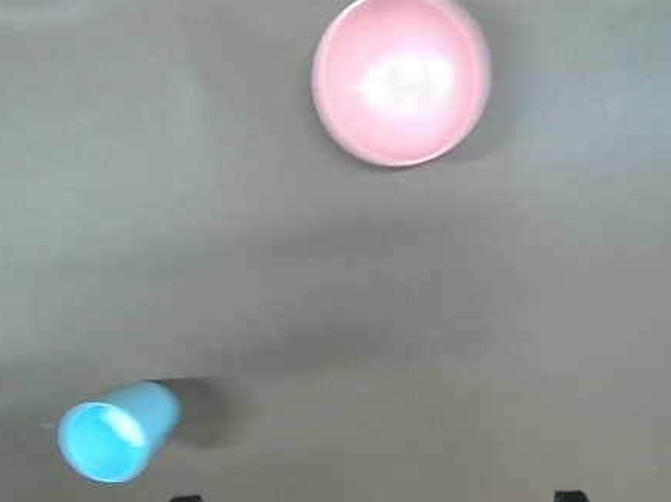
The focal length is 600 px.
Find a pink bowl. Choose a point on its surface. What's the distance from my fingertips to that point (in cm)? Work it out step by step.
Where the fingertips would meet: pixel (383, 499), depth ≈ 16.4 cm
Pink bowl: pixel (403, 60), depth ≈ 50.0 cm
Forward = object depth − fingertip depth = 50.0 − 16.4 = 33.6 cm
Right of the fingertips ≈ -0.5 cm
Down from the fingertips ≈ -24.9 cm
Straight-line distance = √(forward² + right² + down²) = √(33.6² + (-0.5)² + (-24.9)²) = 41.8 cm
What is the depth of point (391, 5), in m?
0.469
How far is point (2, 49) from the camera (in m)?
0.545
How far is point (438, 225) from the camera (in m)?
0.540
